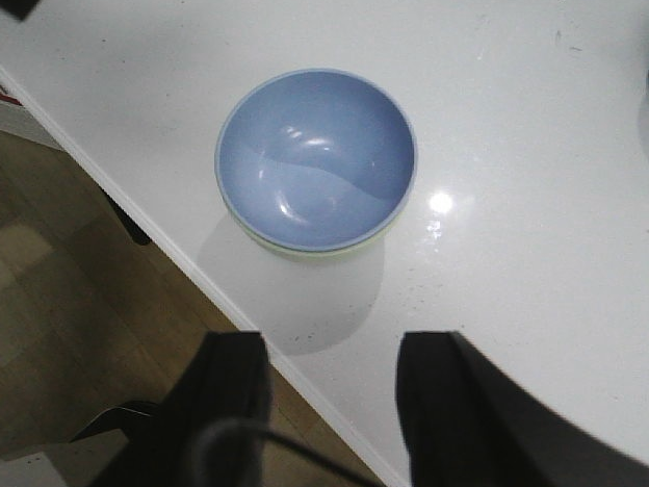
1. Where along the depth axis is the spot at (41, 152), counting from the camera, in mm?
It's roughly 1401 mm from the lens.
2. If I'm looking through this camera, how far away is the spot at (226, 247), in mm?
It's about 389 mm away.
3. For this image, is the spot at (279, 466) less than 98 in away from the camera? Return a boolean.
True
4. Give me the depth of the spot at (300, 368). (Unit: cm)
It's 34.8 cm away.
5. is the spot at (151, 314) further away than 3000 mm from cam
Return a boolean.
False
